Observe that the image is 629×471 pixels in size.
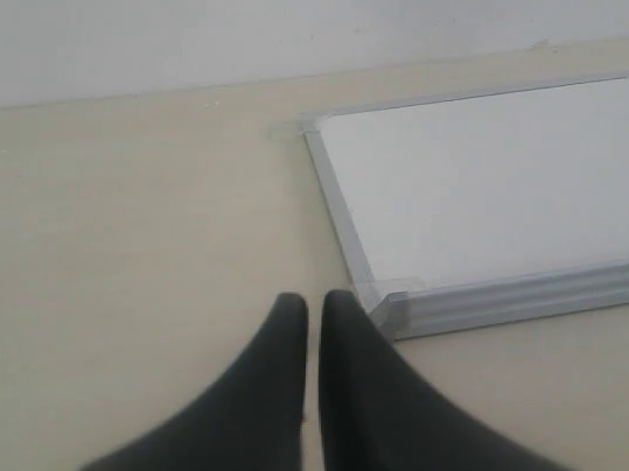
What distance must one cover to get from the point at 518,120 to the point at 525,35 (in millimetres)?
188

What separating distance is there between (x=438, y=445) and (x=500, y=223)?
14.81 inches

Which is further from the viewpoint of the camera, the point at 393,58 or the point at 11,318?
the point at 393,58

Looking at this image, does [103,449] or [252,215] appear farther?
[252,215]

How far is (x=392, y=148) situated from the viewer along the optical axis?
1.698 feet

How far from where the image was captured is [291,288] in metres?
0.39

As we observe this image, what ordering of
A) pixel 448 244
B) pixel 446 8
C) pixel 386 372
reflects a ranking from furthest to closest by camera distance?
1. pixel 446 8
2. pixel 448 244
3. pixel 386 372

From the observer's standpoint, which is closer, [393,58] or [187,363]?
[187,363]

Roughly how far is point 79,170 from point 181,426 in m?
0.50

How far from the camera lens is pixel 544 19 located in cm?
66.3

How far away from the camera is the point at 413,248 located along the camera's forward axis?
1.336 feet

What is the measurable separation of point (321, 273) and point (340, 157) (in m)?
0.15

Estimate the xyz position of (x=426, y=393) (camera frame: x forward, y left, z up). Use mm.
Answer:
(83, -16, -22)

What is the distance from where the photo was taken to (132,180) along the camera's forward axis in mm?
506

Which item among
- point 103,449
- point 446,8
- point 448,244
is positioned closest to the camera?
point 103,449

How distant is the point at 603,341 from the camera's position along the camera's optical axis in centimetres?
33.7

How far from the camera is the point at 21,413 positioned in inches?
12.70

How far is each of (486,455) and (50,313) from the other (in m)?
0.37

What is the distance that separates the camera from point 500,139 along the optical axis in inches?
20.47

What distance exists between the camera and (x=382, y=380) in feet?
0.28

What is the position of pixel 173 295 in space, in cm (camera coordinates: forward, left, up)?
(38.8, 9.5, -4.0)

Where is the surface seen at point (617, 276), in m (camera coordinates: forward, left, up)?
(0.373, -0.195, -0.026)

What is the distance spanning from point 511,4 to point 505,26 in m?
0.03
